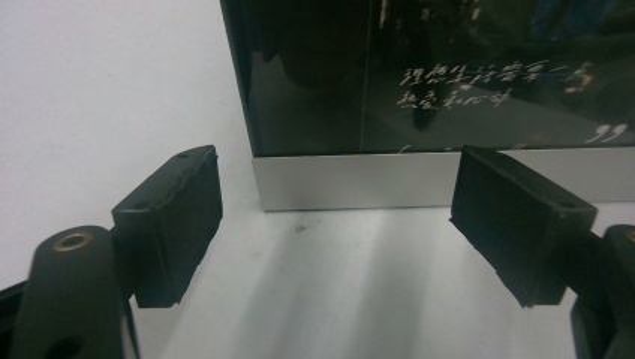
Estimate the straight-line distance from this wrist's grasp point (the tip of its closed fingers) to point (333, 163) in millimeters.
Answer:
11

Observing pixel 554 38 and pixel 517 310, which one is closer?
pixel 554 38

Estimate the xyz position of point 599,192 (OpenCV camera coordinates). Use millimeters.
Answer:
(111, 5, 127)

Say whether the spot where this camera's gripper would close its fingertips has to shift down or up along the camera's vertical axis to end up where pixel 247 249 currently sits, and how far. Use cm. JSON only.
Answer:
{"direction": "down", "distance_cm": 3.2}

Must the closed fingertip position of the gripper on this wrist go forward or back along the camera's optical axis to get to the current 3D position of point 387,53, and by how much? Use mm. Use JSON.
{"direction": "back", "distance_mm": 18}

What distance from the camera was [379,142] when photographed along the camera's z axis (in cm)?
11.1

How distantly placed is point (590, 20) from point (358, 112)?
2.62 inches

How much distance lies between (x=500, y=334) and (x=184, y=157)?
11.7cm

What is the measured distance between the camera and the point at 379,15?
0.280 feet

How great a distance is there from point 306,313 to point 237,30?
0.093 m

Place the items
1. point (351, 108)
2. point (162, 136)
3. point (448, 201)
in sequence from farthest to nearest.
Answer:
point (162, 136) → point (448, 201) → point (351, 108)

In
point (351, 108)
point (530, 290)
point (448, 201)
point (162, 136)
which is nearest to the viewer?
point (530, 290)

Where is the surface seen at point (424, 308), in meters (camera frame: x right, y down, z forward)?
(0.038, 0.046, 0.115)

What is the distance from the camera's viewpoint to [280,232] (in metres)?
0.132

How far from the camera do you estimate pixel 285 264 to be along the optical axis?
0.409 ft

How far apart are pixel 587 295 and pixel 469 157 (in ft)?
0.137

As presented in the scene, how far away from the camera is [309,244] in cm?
12.9

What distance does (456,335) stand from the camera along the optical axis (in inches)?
4.34

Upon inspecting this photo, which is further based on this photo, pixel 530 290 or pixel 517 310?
pixel 517 310

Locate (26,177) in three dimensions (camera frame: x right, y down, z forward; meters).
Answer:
(-0.135, -0.001, 0.149)

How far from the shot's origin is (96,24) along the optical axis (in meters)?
0.211

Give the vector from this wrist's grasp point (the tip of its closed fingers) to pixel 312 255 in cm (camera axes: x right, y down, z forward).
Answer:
(-0.7, 3.4, 1.9)

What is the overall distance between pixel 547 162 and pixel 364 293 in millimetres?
78

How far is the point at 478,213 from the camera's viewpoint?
0.288 ft

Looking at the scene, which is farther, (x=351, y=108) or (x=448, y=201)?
(x=448, y=201)

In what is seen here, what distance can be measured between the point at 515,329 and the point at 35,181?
207mm

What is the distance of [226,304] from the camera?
0.118 m
